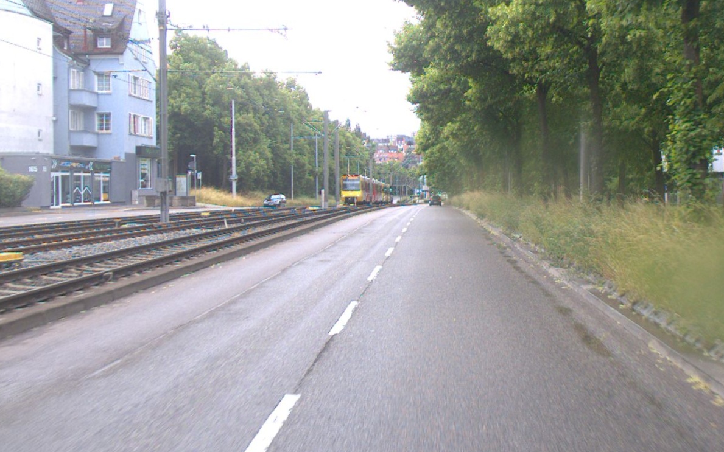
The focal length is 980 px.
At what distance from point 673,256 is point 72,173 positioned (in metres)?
62.9

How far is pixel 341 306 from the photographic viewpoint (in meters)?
12.3

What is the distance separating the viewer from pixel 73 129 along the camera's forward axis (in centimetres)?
7806

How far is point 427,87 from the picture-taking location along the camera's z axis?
41.8 metres

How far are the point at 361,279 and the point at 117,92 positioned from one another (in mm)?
68588

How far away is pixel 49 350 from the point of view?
9.19m

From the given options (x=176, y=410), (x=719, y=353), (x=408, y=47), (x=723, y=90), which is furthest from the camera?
(x=408, y=47)

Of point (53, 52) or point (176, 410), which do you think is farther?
point (53, 52)

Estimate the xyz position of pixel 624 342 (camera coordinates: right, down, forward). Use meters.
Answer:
(2.58, 1.10, 9.55)

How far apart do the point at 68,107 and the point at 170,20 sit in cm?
4004

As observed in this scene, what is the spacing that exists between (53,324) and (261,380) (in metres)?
3.95

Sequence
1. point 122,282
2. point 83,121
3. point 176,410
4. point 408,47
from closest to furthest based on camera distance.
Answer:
point 176,410, point 122,282, point 408,47, point 83,121

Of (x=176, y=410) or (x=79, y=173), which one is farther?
(x=79, y=173)

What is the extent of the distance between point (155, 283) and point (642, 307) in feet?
23.7

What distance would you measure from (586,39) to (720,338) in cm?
1617

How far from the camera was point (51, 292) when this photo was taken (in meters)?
13.4

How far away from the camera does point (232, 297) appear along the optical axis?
13.3 m

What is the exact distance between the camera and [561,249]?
18.6 m

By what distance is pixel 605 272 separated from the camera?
14.4 metres

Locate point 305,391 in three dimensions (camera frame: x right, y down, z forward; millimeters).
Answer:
(-405, 1154, 7325)

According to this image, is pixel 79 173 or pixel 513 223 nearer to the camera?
pixel 513 223

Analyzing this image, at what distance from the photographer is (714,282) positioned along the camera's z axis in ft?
27.9

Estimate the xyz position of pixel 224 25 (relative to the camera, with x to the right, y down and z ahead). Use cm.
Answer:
(-550, -766, 3990)
